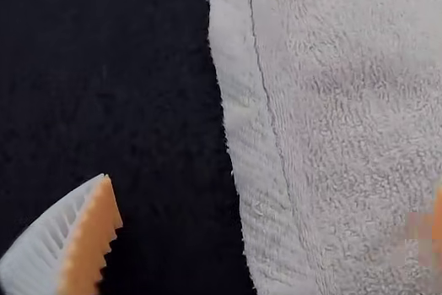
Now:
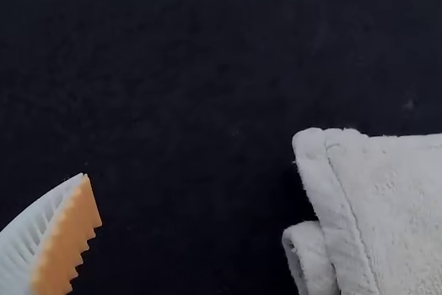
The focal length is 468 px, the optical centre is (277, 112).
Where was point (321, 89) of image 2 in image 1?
out of view
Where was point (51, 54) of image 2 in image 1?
out of view
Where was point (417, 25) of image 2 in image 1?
out of view
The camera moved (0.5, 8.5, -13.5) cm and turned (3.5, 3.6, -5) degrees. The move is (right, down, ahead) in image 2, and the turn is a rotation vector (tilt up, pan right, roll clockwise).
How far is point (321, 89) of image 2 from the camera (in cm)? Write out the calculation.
Same point in image 1: out of view, so can't triangulate
Estimated depth ~ 23.0 cm
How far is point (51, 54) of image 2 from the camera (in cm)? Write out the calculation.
Same point in image 1: out of view, so can't triangulate
Estimated depth ~ 22.1 cm
